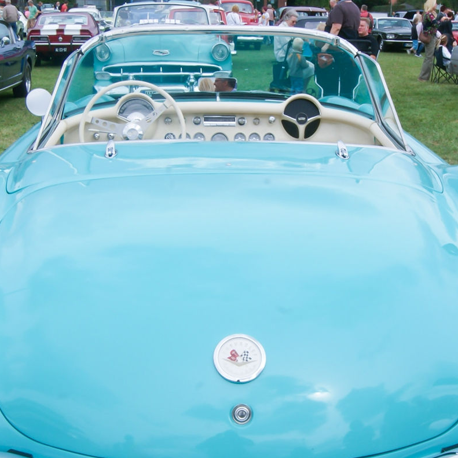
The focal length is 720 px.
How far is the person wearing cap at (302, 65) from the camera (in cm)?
362.1
